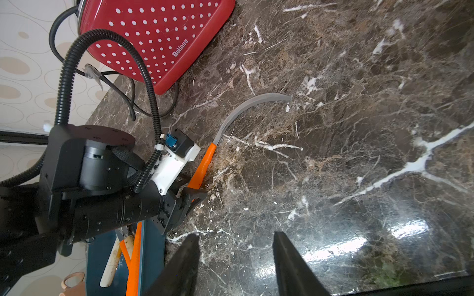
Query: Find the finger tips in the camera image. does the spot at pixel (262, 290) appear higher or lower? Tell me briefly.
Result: In the camera image, the spot at pixel (262, 290) appears lower than the finger tips.
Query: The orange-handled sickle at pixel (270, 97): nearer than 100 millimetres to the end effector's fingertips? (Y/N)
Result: N
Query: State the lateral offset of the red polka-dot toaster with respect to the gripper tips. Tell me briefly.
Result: Should be 128 millimetres left.
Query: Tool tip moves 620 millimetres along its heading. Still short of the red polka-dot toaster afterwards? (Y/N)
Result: N
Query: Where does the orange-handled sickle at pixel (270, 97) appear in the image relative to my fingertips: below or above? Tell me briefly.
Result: In the image, the orange-handled sickle at pixel (270, 97) is above the fingertips.
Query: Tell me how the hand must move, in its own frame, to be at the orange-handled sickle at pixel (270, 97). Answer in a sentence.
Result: You'd move 58 millimetres right, 31 millimetres up and 237 millimetres forward.
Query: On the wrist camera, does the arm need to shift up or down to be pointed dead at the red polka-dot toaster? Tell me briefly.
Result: In the picture, up.
